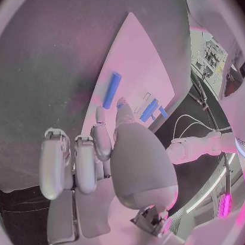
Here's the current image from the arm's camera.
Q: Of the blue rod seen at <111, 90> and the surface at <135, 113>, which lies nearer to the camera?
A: blue rod seen at <111, 90>
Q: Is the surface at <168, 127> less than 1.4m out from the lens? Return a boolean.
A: True
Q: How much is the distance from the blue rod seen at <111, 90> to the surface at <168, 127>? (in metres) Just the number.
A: 0.767
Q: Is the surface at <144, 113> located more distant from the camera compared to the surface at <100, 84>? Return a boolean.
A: True
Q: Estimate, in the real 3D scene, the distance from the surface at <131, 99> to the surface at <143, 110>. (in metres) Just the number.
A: 0.062
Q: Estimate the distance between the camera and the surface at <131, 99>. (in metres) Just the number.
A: 0.180
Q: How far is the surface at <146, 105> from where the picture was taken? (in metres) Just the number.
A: 0.213
